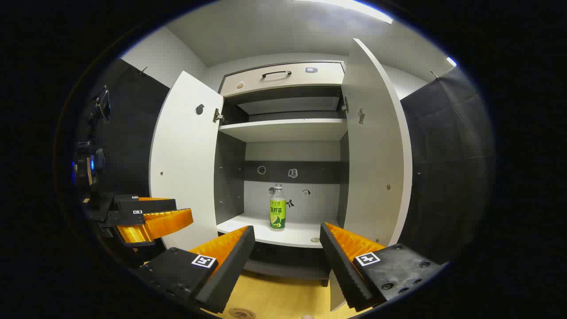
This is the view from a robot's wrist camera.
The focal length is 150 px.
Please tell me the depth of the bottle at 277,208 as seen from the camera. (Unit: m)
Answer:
0.486 m
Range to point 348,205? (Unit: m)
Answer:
0.361 m
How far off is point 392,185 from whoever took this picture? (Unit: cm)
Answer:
15.0 cm
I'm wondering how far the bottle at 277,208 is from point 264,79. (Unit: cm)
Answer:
55.5 cm
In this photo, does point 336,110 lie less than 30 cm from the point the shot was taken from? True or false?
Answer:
false
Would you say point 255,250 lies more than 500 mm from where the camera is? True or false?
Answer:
true
